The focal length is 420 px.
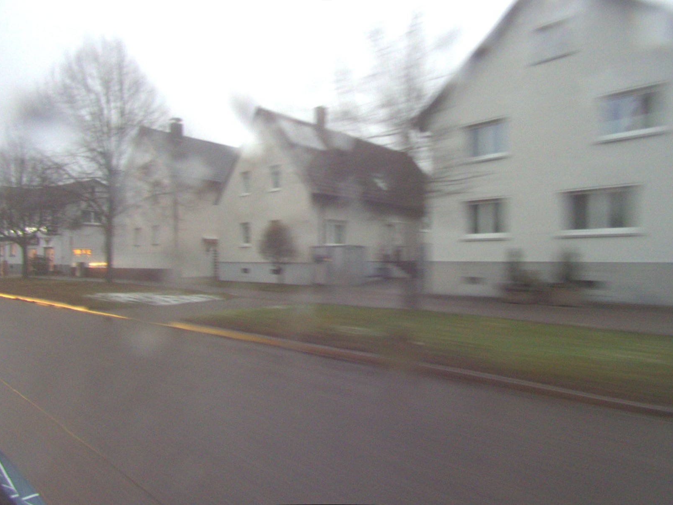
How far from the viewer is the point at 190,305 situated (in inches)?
517

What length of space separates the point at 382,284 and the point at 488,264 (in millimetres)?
5976

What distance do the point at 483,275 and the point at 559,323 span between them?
6.54 metres

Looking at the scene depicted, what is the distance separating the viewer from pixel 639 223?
1185cm

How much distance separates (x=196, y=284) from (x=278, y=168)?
23.7ft

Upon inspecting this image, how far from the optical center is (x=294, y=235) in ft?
62.9

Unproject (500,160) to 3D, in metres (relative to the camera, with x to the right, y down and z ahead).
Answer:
(5.51, -3.00, 14.22)

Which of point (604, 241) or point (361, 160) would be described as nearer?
point (361, 160)

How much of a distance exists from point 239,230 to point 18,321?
46.3 feet

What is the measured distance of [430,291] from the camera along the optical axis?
16.0 meters

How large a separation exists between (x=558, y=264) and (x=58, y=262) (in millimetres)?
40825

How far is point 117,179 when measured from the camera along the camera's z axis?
18201 mm

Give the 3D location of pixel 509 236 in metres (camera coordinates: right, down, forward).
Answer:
(5.75, -0.53, 14.11)

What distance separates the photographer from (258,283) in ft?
71.8

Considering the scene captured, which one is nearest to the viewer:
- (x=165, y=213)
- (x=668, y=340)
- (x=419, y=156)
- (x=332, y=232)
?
(x=668, y=340)

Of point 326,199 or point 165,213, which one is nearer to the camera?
point 326,199

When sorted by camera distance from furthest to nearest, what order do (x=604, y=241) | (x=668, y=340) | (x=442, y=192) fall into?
(x=604, y=241), (x=442, y=192), (x=668, y=340)

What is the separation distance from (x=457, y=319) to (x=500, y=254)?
664 centimetres

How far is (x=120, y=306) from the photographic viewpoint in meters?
12.9

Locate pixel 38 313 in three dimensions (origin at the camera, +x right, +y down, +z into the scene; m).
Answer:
(-8.55, 1.70, 11.87)

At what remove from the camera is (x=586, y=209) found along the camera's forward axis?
501 inches

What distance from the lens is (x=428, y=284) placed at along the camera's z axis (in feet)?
61.6

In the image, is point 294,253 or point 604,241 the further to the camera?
point 294,253
